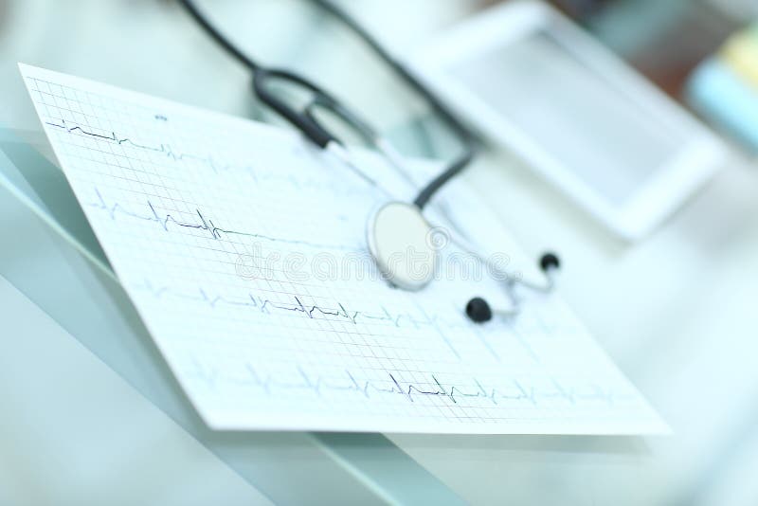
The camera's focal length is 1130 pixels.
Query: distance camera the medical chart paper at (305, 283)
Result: The medical chart paper at (305, 283) sits about 20.2 inches away.
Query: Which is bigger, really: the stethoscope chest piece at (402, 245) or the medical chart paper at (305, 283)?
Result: The bigger one is the medical chart paper.
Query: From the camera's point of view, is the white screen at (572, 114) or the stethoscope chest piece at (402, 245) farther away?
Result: The white screen, it's more distant.
